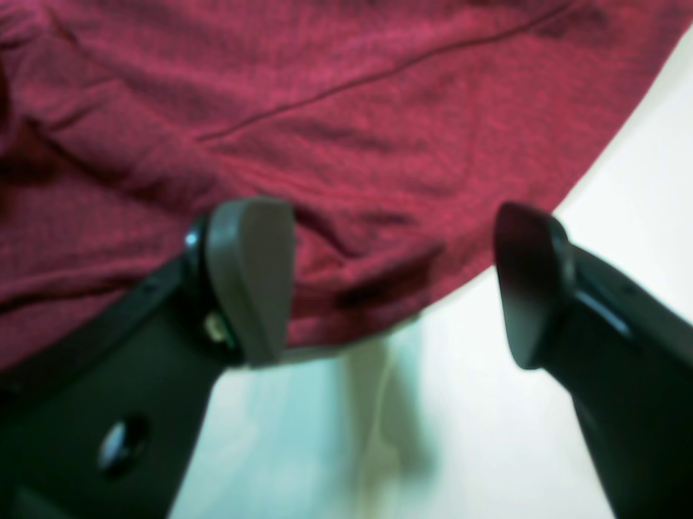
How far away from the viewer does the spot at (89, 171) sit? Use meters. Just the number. 0.161
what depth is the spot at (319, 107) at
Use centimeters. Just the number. 15.8
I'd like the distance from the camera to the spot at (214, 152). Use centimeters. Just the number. 15.9
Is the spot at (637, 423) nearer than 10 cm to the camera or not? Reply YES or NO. YES.
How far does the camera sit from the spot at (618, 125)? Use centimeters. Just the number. 15.1
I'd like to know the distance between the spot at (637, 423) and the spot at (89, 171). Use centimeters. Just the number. 18.5
